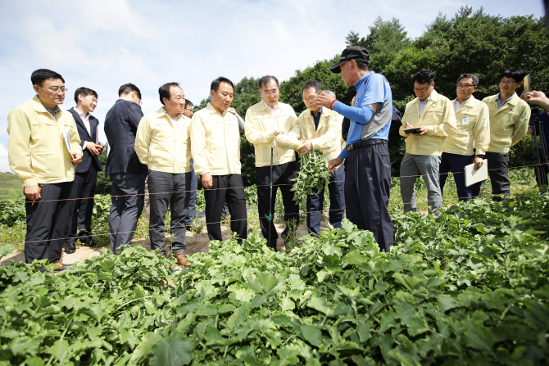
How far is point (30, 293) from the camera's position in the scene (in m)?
1.55

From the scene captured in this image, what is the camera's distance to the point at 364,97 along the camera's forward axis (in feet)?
9.35

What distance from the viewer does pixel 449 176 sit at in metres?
9.32

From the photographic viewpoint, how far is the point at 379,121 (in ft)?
9.35

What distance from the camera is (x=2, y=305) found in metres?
1.37

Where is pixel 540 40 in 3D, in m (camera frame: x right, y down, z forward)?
(18.40, -9.87, 20.02)

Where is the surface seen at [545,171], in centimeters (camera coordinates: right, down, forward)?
(406, -17, 434)

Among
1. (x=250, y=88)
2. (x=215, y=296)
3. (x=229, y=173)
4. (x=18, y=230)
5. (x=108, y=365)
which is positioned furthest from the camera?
(x=250, y=88)

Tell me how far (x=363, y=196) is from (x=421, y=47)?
30.3 metres

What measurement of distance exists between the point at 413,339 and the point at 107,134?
440 centimetres

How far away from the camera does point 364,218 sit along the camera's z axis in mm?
2896

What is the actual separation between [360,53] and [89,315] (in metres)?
3.13

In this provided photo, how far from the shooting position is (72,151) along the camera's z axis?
3.59m

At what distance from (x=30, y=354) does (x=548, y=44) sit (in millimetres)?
29092

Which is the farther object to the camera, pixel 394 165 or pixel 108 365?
pixel 394 165

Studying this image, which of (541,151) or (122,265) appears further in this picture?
(541,151)

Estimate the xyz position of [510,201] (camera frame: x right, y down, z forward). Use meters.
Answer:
(2.45, 0.20, 3.00)

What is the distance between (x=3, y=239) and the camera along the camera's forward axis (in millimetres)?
5789

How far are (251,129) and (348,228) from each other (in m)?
2.32

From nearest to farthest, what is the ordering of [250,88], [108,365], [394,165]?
[108,365]
[394,165]
[250,88]

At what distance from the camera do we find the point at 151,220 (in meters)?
3.82

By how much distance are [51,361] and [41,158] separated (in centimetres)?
276
